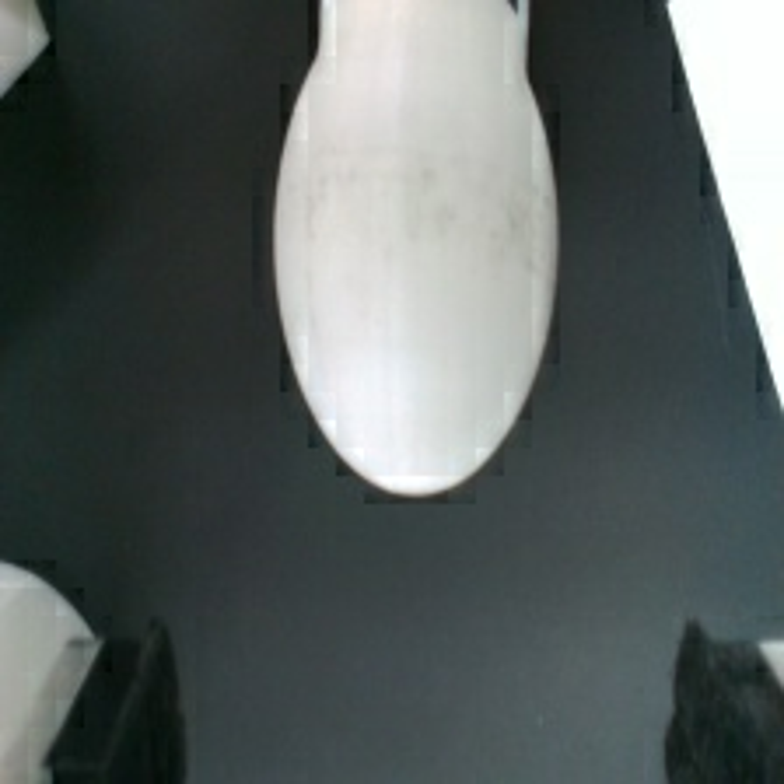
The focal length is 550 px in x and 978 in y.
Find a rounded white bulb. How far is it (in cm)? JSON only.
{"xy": [421, 264], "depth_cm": 9.3}
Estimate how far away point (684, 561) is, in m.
0.16
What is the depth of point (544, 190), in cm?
10.4
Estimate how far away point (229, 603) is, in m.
0.16
